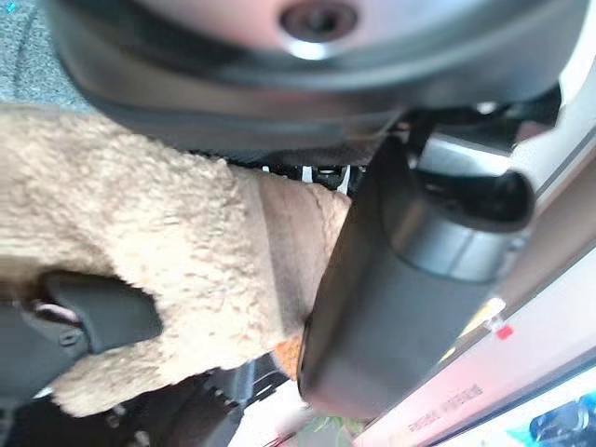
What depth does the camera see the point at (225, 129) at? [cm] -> 6.3 centimetres.
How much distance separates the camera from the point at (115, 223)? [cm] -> 9.0 centimetres.
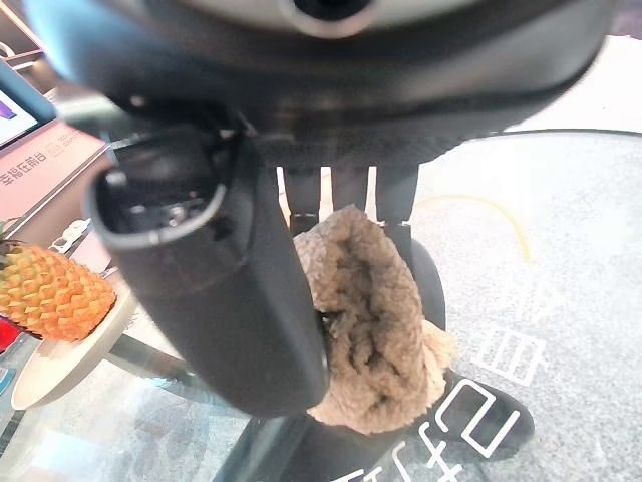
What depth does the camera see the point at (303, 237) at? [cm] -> 9.5 centimetres.
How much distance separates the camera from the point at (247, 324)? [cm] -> 6.1 centimetres.
